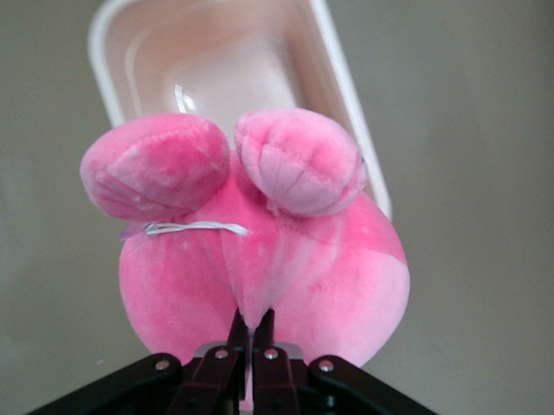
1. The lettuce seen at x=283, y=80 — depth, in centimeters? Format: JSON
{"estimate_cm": null}
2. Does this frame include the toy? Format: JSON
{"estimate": true}
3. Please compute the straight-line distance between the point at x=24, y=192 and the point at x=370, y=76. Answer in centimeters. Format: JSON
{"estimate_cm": 52.2}
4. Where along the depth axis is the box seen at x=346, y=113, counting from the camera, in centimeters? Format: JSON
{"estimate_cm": 32.8}
